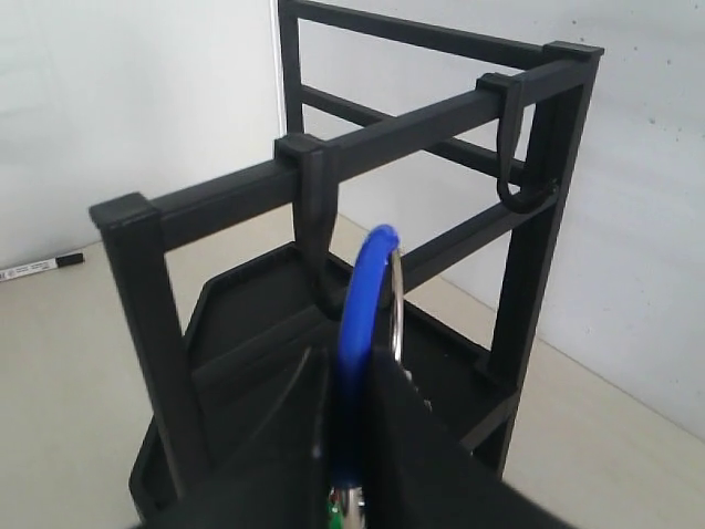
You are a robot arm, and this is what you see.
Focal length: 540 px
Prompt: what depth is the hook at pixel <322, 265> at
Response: 17.0 centimetres

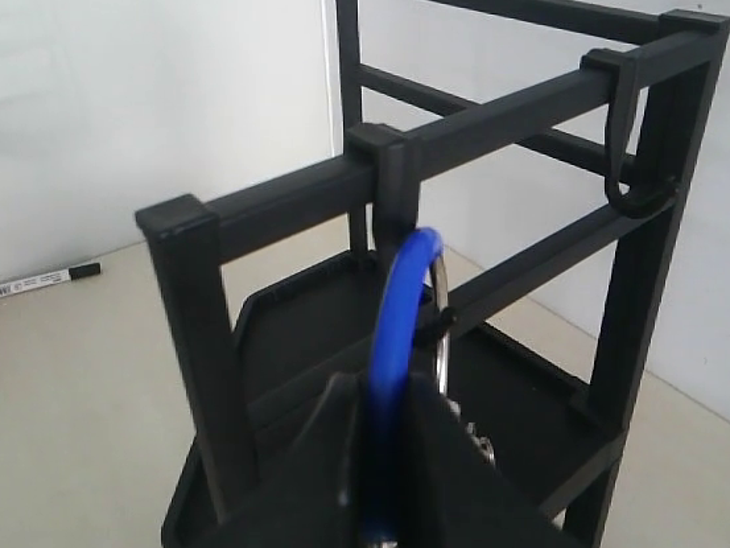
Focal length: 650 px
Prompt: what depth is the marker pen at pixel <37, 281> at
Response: 83.7 centimetres

